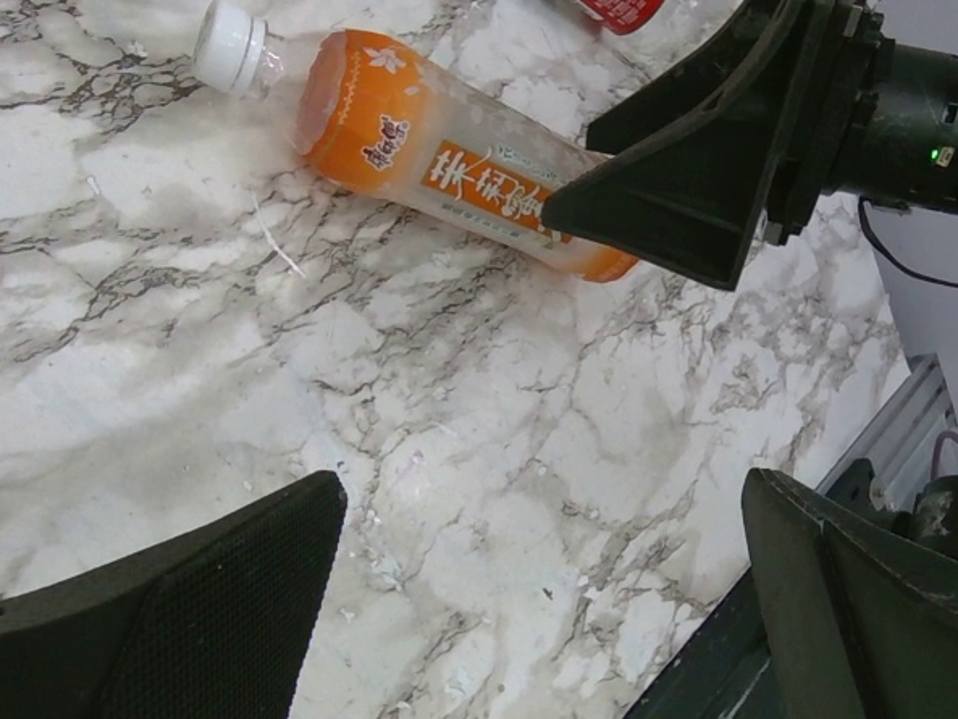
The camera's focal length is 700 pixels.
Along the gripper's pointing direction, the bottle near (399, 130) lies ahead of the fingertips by 17.7 cm.
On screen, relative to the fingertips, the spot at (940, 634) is lower.
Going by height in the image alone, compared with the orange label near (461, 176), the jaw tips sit lower.
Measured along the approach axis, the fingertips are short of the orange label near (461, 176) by 18.3 cm.
